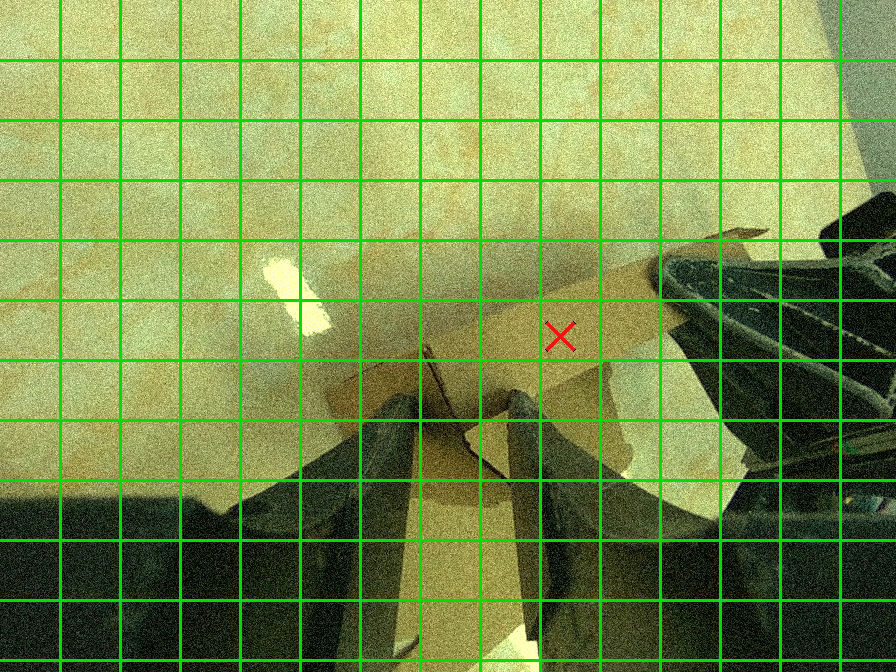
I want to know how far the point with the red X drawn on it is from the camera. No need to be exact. 16 cm
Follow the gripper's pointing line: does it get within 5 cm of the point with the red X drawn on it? yes
